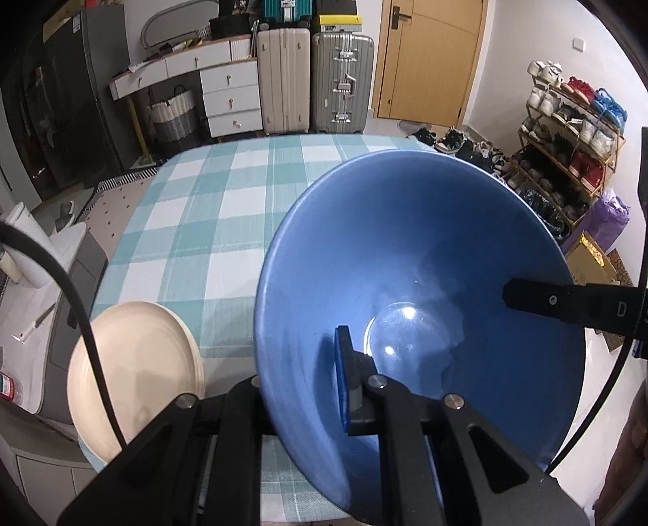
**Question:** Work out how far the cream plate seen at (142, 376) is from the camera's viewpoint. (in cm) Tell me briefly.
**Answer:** Close to 21 cm.

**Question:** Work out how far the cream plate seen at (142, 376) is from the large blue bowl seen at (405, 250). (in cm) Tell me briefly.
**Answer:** Close to 29 cm.

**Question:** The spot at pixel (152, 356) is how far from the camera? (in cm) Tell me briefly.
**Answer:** Somewhere near 22 cm.

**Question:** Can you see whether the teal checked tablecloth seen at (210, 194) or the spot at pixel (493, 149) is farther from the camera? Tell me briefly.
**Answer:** The spot at pixel (493, 149) is further.

